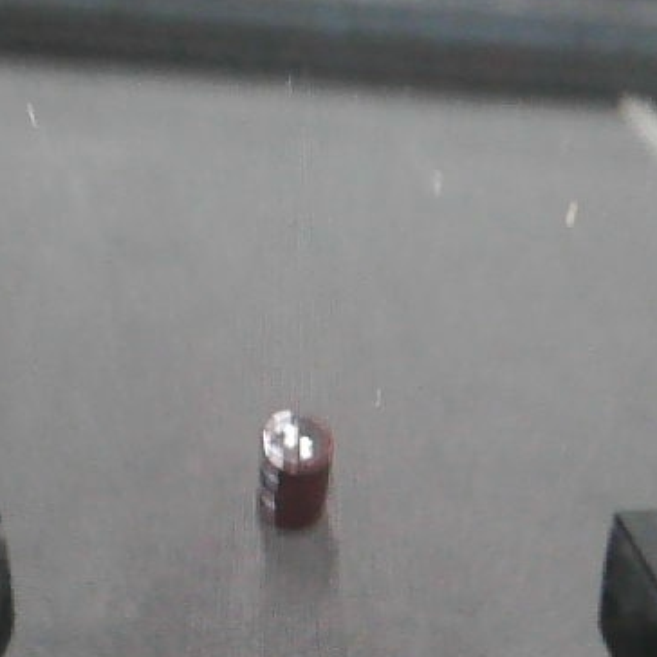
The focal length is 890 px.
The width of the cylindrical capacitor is 29 mm.
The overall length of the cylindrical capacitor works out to 48 mm.
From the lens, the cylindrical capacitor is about 366 mm away.
